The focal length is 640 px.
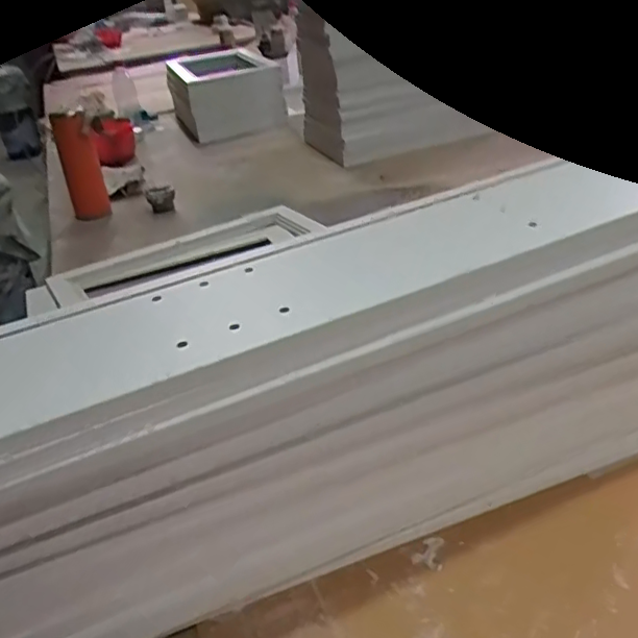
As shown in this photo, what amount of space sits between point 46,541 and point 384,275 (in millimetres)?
288

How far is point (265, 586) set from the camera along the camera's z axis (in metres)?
0.47

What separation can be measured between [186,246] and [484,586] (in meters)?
0.73

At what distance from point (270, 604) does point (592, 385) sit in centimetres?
29.9

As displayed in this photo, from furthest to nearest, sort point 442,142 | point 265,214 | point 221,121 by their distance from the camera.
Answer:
point 221,121
point 442,142
point 265,214

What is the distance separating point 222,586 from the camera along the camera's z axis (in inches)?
17.74

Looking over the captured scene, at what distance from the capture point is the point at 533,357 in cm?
46.8

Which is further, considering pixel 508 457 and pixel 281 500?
pixel 508 457

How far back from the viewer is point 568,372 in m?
0.49

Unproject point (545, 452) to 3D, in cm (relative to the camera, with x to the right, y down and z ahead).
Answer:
(18.4, 10.9, 51.7)

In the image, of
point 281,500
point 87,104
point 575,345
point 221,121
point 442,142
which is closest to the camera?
point 281,500

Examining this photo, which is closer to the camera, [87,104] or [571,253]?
[571,253]

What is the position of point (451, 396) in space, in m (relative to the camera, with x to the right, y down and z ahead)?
(0.095, 0.056, 0.456)

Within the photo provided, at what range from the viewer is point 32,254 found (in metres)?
2.42

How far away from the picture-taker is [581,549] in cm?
48.2

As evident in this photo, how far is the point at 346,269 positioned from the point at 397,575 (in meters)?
0.23

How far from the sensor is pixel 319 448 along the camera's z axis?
1.378 ft

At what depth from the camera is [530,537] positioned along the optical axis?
497mm

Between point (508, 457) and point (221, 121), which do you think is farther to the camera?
point (221, 121)

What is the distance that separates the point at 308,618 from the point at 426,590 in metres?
0.09

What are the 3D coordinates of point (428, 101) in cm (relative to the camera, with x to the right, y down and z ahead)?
(24.1, -47.6, 139.5)

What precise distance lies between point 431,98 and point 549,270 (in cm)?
106.2

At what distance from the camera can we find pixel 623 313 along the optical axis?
48.0cm
